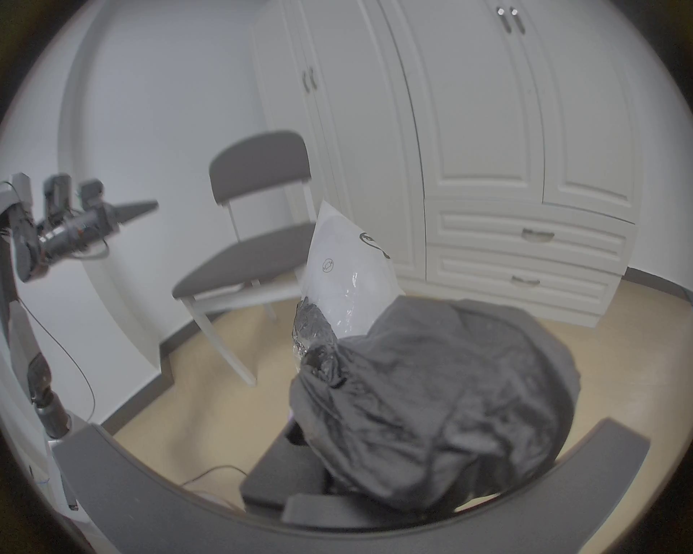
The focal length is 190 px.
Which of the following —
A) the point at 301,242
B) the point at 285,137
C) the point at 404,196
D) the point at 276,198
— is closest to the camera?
the point at 301,242

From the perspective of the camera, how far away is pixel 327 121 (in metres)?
0.652

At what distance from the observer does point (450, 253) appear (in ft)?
2.176

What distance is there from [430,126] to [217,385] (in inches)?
47.84

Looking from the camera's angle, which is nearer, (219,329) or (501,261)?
(501,261)

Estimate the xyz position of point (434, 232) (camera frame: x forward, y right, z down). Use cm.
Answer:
(66.1, 33.4, -17.1)

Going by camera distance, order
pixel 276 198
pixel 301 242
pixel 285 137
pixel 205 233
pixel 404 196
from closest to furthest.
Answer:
pixel 301 242
pixel 285 137
pixel 404 196
pixel 205 233
pixel 276 198

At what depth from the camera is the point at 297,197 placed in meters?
0.987

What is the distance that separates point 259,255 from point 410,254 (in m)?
0.603

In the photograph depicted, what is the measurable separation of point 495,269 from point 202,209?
1.434 meters

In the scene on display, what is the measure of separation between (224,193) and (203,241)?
0.493 m

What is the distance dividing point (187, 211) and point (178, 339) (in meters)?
0.733

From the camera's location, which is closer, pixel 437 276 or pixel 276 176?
pixel 276 176

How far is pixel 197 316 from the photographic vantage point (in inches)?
16.59

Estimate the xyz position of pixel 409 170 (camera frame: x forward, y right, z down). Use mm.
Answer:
(594, 225, -382)

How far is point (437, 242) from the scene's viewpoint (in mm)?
672

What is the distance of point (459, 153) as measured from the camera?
0.468 meters

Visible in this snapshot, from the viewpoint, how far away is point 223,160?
53.8cm

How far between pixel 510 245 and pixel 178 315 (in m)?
1.582

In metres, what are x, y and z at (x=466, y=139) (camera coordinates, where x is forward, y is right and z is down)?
(0.432, 0.368, -0.423)

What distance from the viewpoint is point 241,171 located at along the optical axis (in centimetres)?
56.1

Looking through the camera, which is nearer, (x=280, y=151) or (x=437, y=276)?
(x=280, y=151)

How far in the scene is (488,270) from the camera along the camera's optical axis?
598mm
